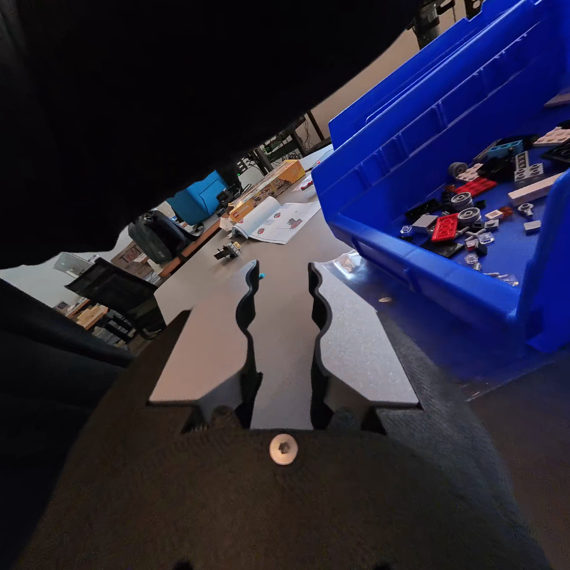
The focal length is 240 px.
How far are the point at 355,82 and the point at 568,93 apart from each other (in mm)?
3076

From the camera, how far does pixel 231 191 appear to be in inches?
60.21

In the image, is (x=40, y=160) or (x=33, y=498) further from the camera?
(x=33, y=498)

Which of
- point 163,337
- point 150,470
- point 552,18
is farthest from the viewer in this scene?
point 552,18

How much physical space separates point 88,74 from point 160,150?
0.035m

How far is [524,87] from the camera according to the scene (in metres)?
0.244

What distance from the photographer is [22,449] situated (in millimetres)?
169

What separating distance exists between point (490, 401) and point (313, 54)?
17.9 cm

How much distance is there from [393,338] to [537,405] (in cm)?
9.1

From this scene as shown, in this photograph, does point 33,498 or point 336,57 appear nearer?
point 336,57

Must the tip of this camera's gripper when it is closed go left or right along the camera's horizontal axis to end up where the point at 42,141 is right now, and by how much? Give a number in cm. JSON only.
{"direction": "left", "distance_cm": 11.7}

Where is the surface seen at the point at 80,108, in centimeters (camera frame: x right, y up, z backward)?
(-9.4, 8.1, -11.0)

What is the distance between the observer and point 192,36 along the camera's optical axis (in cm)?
9.2

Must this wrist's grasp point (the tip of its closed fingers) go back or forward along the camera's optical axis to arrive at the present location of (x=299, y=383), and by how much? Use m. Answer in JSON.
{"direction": "forward", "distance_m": 0.045}

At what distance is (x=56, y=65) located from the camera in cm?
10.2

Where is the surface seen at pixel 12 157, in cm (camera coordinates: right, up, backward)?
(-13.1, 6.1, -11.5)

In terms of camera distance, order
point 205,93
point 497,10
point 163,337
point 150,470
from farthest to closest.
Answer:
point 497,10
point 205,93
point 163,337
point 150,470

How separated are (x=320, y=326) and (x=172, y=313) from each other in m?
0.501

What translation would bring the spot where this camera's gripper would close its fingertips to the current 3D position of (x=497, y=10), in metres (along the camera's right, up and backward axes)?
(0.316, 0.392, -0.202)

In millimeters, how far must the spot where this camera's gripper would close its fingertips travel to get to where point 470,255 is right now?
142

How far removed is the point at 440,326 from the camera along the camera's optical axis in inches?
6.36

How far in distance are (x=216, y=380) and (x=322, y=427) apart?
12.4cm

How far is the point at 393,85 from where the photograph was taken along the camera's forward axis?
410 mm

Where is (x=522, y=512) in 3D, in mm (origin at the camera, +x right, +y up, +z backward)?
(92, -88, -93)

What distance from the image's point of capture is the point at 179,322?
8.8cm

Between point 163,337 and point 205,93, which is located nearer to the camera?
point 163,337

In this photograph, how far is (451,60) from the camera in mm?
226
